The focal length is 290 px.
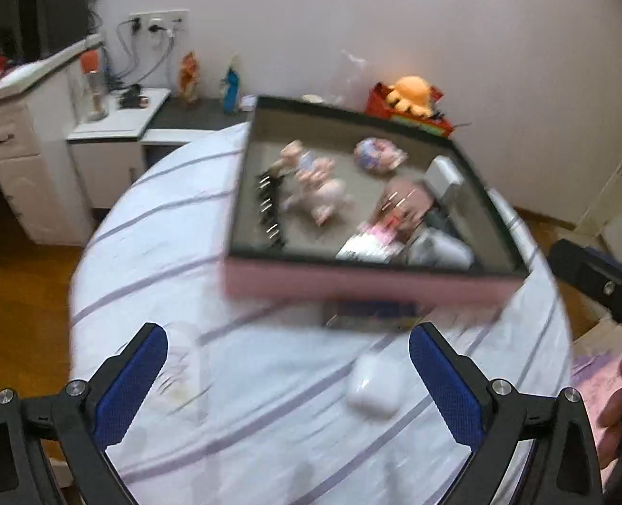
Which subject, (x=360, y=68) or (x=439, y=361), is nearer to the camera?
(x=439, y=361)

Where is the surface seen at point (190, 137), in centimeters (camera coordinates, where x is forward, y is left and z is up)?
(83.9, 38.6, 37.2)

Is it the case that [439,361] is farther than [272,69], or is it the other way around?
[272,69]

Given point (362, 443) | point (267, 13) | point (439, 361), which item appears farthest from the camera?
point (267, 13)

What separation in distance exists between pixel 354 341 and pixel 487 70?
1.46m

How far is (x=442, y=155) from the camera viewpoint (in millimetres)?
385

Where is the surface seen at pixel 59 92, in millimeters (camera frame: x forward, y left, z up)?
(564, 790, 506)

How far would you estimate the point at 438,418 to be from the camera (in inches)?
7.23

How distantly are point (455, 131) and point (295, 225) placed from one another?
1389 millimetres

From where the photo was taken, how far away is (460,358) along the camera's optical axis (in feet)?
0.27

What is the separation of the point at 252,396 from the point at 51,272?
117.0cm

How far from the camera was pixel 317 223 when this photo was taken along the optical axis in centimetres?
27.5

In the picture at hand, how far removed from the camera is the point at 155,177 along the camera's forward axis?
272 millimetres

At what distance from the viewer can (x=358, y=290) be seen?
217 millimetres

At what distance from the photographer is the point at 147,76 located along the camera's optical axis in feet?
2.96

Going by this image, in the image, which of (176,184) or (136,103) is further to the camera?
(136,103)

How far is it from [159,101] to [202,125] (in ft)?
0.75

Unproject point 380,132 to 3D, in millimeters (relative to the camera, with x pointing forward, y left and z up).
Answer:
(359, -94, 158)

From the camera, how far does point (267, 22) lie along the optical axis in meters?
0.83

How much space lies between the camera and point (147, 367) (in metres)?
0.08

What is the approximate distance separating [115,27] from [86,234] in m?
0.87

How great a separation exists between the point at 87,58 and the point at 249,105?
2.077 ft

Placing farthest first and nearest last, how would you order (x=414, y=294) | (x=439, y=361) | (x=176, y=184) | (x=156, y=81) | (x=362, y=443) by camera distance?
1. (x=156, y=81)
2. (x=176, y=184)
3. (x=414, y=294)
4. (x=362, y=443)
5. (x=439, y=361)
